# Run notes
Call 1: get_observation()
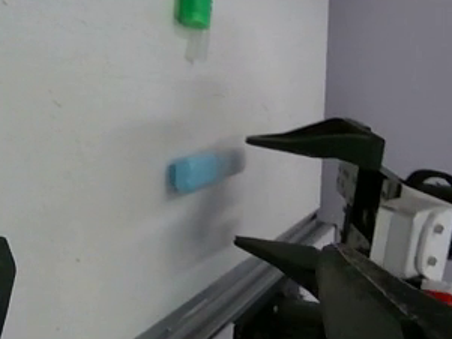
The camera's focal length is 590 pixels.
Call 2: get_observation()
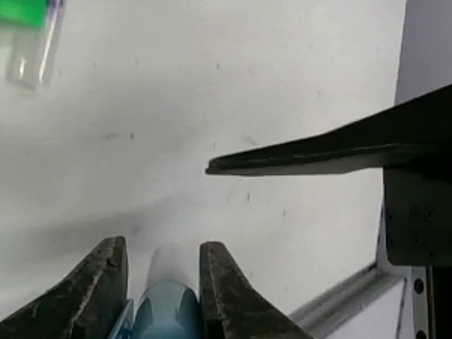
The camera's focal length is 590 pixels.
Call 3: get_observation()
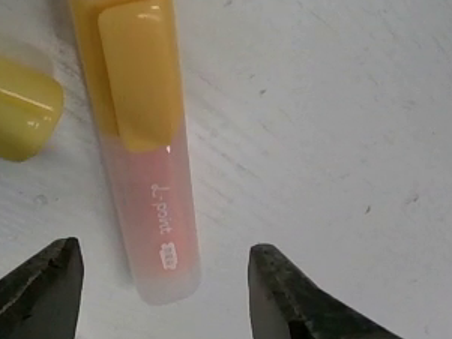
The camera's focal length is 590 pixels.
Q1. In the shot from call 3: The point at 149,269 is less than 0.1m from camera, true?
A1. no

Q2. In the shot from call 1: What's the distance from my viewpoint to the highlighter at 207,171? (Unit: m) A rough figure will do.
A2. 0.44

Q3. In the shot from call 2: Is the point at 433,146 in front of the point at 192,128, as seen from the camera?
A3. yes

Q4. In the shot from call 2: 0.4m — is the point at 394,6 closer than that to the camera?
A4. no

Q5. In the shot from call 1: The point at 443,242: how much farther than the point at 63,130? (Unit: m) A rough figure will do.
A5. 0.06

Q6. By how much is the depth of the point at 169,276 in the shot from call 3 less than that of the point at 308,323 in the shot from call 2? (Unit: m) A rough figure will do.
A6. 0.29

